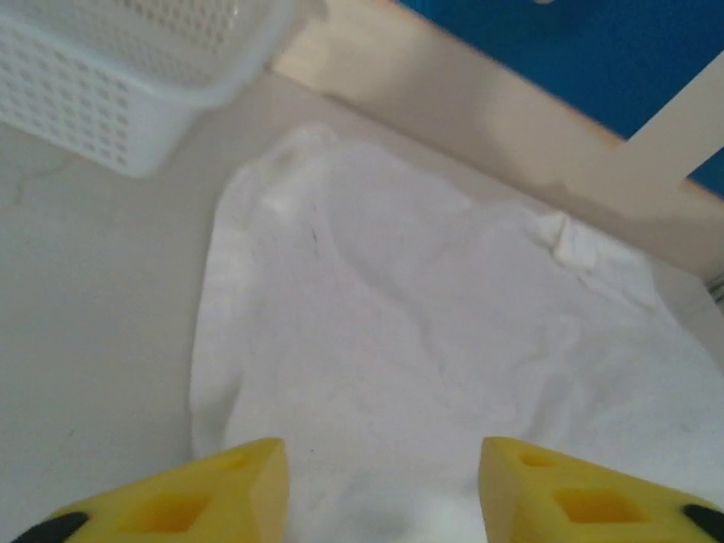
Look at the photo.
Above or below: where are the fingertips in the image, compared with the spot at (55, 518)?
Above

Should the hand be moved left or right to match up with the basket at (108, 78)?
Left

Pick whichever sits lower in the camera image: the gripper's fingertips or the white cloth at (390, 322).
The gripper's fingertips

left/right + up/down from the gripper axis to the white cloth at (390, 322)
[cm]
0.8cm to the right, 11.7cm down

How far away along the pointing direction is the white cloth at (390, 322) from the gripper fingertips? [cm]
~25.8cm

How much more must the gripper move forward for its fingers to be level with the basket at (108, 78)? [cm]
~20.3cm

